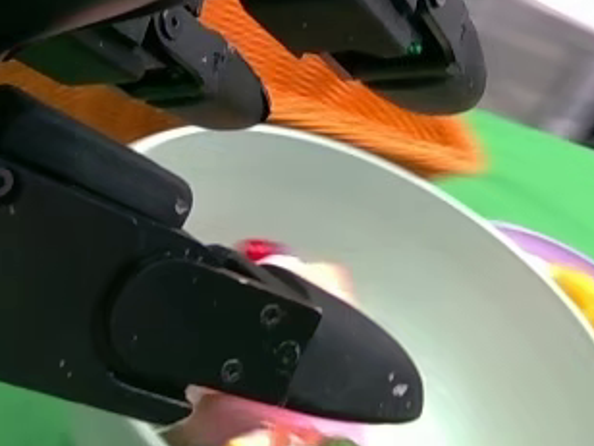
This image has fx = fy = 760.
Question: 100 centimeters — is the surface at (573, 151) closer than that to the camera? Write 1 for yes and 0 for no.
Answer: 1

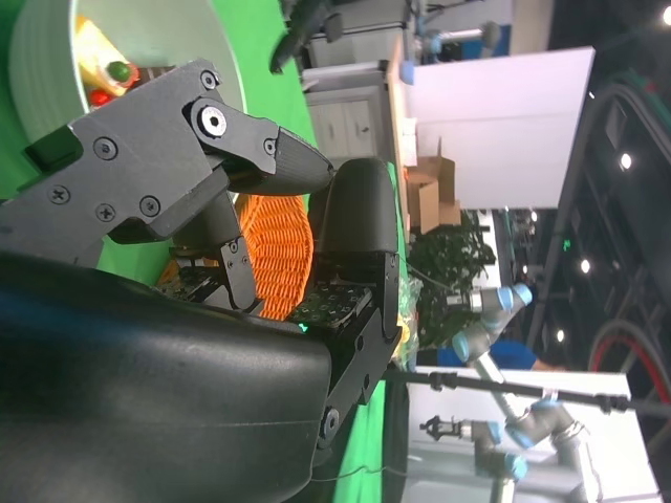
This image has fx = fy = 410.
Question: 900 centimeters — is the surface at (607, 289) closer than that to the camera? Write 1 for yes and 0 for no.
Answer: 1

